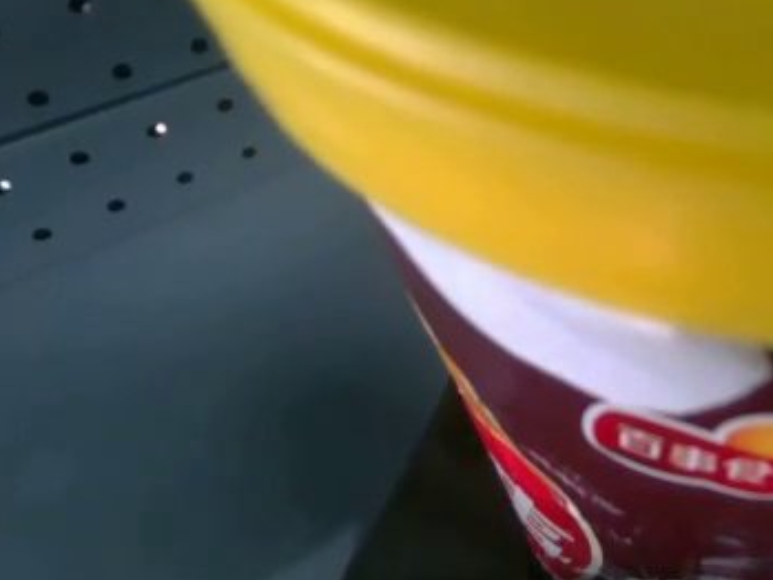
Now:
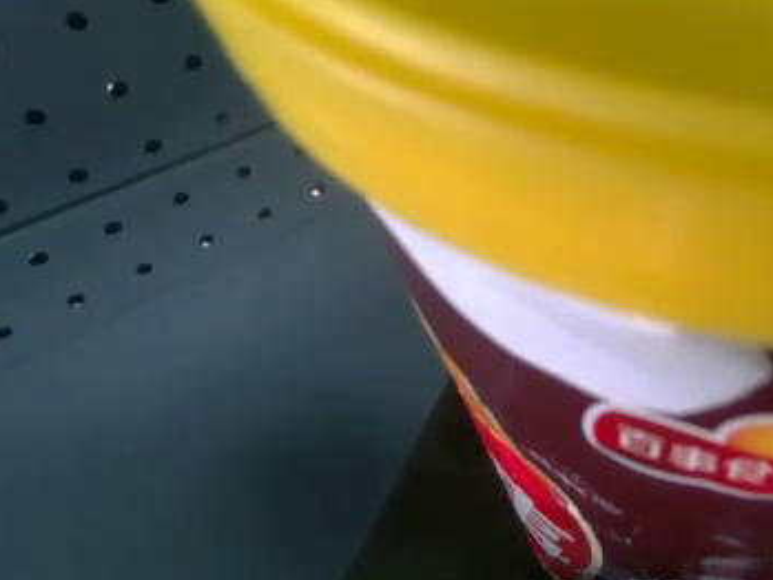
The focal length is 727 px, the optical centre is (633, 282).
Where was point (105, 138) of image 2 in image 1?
[150, 33]
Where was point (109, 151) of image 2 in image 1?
[154, 48]
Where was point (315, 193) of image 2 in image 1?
hidden
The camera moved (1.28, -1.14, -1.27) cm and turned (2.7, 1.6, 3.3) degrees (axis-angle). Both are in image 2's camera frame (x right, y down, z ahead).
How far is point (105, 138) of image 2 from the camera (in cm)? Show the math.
Match in image 1: (150, 33)
Lens distortion: too large to triangulate
Depth by eye: about 23.7 cm
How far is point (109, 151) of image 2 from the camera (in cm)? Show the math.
Match in image 1: (154, 48)
Lens distortion: too large to triangulate
Depth by eye: about 24.0 cm
